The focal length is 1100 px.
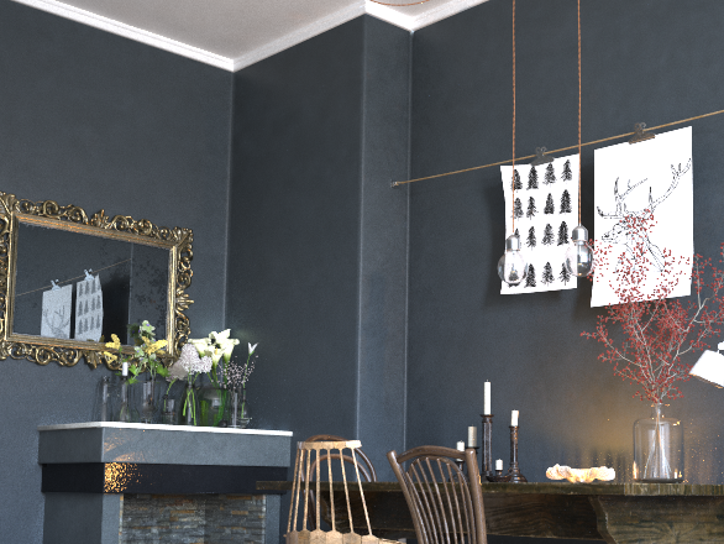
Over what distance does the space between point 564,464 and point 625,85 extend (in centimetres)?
156

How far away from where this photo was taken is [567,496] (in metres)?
3.13

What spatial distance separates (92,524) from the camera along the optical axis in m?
4.77

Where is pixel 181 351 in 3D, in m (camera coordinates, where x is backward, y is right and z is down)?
(-5.67, -0.92, 0.41)

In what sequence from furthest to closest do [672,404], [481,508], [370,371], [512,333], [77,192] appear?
[77,192] > [370,371] > [512,333] > [672,404] > [481,508]

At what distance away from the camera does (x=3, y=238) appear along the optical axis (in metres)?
5.16

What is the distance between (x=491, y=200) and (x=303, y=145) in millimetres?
1123

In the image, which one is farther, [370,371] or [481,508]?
[370,371]

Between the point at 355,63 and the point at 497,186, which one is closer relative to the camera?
the point at 497,186

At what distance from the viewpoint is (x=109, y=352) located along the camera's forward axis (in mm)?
5333

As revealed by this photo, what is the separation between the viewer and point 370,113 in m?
5.29

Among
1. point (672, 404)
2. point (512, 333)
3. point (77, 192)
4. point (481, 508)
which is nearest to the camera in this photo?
point (481, 508)

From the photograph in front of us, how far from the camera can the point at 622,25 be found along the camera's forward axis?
453cm

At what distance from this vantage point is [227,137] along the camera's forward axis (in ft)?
20.0

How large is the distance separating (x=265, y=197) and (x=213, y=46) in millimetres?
862

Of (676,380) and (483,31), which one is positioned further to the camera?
(483,31)

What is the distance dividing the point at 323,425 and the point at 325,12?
6.59 feet

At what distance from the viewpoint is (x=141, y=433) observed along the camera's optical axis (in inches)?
190

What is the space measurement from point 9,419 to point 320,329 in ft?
4.81

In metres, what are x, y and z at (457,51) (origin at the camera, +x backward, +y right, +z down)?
(-5.27, 0.46, -1.04)

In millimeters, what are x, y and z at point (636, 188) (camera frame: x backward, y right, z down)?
(-4226, 1068, -326)

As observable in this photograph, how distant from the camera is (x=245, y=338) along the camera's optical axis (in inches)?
226

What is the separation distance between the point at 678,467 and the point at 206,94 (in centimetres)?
343
